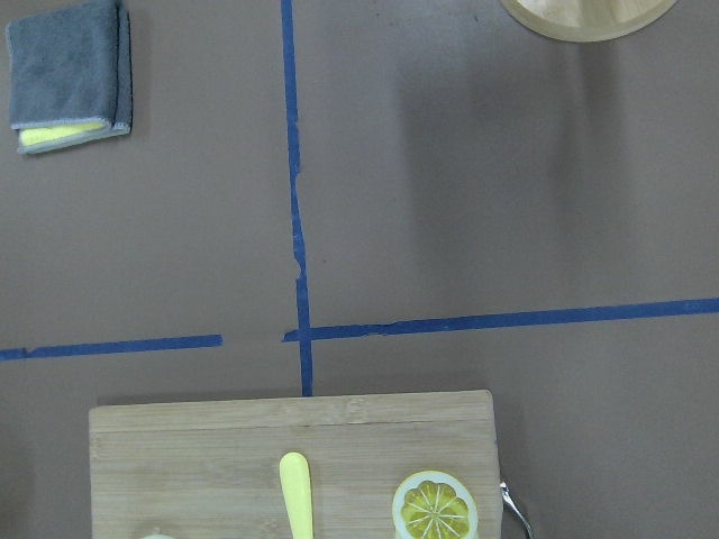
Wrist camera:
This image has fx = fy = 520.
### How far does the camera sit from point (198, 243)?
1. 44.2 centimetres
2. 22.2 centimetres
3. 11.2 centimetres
1.

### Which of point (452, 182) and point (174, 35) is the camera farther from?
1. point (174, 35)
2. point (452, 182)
1.

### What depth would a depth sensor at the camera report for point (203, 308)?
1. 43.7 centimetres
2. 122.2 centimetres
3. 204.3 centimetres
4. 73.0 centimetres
1.

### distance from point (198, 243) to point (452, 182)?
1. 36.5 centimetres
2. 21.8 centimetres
2.

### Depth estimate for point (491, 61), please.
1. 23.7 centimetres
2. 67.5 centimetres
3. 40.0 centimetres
3.

